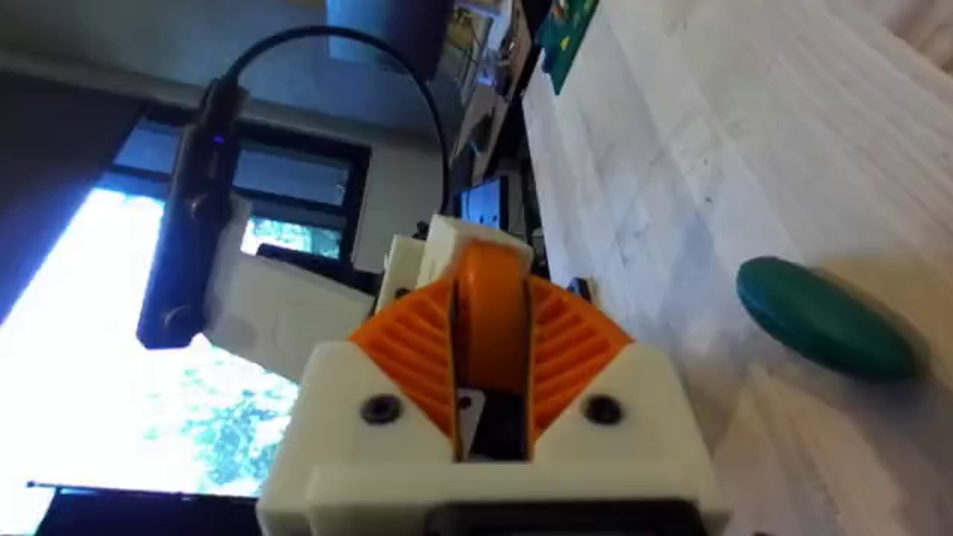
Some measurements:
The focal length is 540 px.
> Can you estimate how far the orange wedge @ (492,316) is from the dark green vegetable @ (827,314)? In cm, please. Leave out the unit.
14.8
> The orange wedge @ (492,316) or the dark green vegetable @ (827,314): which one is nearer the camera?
orange wedge
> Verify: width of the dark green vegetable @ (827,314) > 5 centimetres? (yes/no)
no
